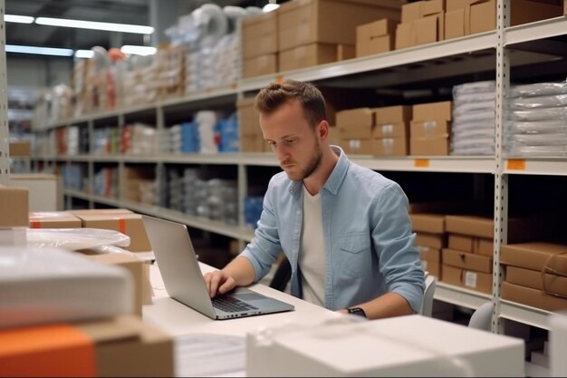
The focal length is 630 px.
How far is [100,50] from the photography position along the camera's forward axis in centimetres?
707

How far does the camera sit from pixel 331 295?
205 cm

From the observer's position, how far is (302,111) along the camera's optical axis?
2010 millimetres

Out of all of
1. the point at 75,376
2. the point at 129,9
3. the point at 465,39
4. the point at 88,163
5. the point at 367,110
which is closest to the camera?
the point at 75,376

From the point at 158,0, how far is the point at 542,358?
696cm

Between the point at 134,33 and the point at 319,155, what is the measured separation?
32.2 ft

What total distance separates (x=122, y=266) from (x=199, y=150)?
333cm

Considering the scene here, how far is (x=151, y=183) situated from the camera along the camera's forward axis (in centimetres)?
555

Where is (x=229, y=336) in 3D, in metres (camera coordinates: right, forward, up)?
(-0.12, 1.40, -0.33)

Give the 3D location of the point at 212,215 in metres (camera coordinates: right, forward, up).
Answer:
(-0.51, 4.55, -0.19)

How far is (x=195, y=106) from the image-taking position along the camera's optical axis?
5340 mm

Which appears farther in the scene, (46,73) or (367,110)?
(46,73)

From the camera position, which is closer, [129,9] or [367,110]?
[367,110]

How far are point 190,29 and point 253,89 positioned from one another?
114 cm

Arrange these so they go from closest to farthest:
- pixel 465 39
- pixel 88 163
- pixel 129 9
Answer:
pixel 465 39, pixel 88 163, pixel 129 9

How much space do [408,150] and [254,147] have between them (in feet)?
4.26

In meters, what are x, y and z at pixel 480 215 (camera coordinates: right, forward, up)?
(0.85, 2.73, -0.11)

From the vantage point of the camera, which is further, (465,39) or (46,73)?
(46,73)

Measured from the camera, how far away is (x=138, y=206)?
5.68m

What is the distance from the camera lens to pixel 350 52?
3.19m

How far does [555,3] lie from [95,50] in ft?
18.3

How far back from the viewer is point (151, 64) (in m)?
5.31

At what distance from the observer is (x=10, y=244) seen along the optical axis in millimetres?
1502
